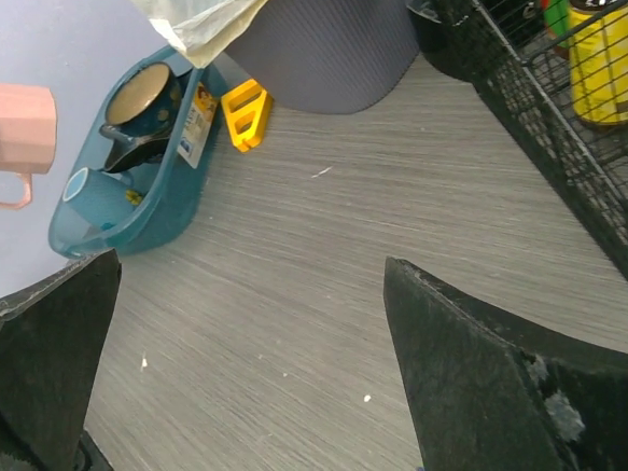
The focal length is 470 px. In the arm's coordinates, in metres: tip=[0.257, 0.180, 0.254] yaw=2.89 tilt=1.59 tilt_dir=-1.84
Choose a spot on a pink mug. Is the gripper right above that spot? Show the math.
Pink mug: at (15, 107)
Where the gripper would land: (474, 439)
Offset right in the image ≈ -0.246 m
Offset up in the image ≈ 0.256 m
Image right, in the arm's axes = (cos(yaw), sin(yaw)) = (cos(2.89), sin(2.89)) = (-0.969, 0.249)
Image up, in the arm's axes = (-sin(yaw), cos(yaw)) = (-0.249, -0.969)
Move = offset right * image right + offset up * image up = -0.246 * (-0.969, 0.249) + 0.256 * (-0.249, -0.969) = (0.175, -0.309) m
Goal = tip + move = (0.257, 0.180) + (0.175, -0.309) = (0.432, -0.129) m
Length of the move = sqrt(0.175^2 + (-0.309)^2) = 0.355 m
Lined up (within 0.02 m)? 0.355 >= 0.02, so no
